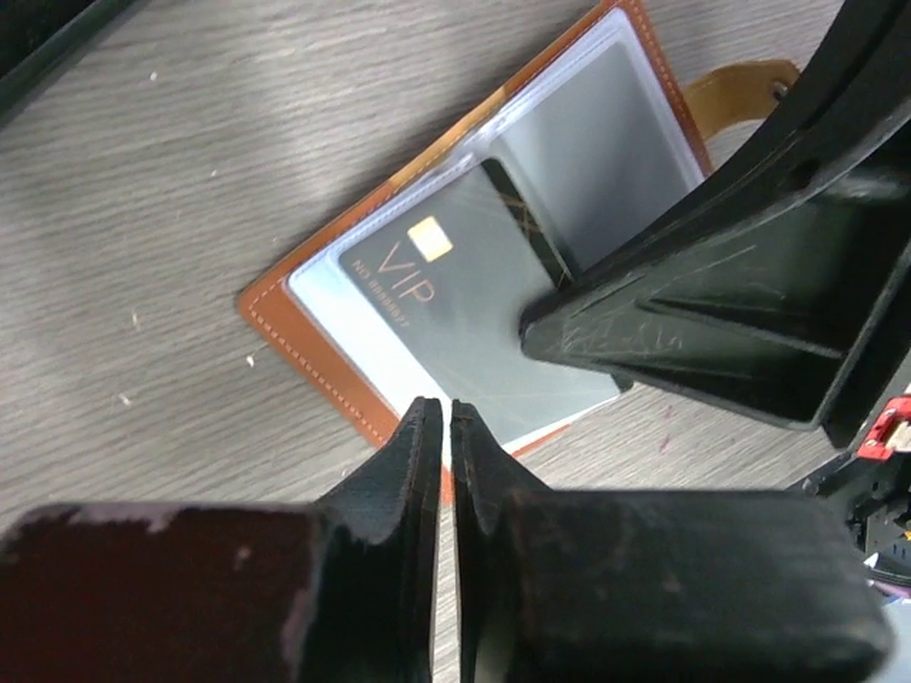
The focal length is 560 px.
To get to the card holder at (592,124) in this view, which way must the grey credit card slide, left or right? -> right
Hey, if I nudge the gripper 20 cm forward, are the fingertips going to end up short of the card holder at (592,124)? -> no
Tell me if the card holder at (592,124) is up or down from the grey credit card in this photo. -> up
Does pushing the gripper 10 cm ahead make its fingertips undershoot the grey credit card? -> no
